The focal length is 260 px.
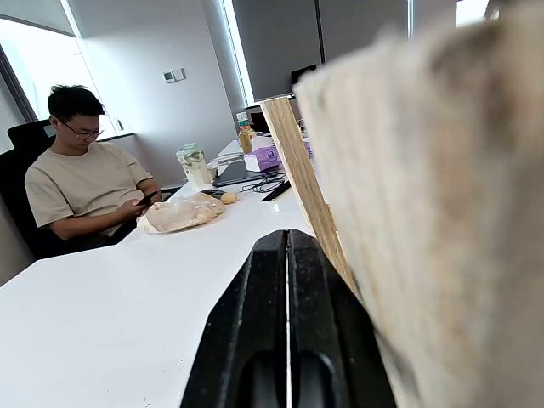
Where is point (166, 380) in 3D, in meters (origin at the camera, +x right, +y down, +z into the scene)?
(-0.116, 0.160, 0.260)

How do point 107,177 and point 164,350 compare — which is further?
point 107,177

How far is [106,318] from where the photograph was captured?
0.368 metres

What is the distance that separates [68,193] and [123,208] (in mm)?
197

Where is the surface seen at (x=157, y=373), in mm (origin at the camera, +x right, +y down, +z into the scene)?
(-129, 159, 270)

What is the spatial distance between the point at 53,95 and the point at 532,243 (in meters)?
1.351

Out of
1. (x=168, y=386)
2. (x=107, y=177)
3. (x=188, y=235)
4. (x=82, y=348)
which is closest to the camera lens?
(x=168, y=386)

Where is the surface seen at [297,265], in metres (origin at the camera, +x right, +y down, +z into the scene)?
(0.005, 0.012, 0.069)

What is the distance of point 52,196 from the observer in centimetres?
98.5

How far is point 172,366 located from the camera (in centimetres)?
27.4

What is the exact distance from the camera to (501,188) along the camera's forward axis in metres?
0.040

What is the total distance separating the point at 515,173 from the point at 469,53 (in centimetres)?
1.9

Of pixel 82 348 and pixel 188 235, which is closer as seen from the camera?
pixel 82 348

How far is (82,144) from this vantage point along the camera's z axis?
3.489 feet

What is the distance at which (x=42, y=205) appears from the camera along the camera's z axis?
97.2 centimetres

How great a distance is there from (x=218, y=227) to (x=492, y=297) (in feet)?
1.838

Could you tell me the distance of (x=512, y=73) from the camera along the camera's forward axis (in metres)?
0.034

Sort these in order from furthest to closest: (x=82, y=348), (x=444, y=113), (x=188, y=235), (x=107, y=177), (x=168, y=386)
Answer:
(x=107, y=177), (x=188, y=235), (x=82, y=348), (x=168, y=386), (x=444, y=113)

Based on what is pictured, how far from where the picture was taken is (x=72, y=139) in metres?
1.031

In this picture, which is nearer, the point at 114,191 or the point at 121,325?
the point at 121,325

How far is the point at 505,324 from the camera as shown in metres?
0.044

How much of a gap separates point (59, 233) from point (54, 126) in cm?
41.9

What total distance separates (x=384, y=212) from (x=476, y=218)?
0.014 meters
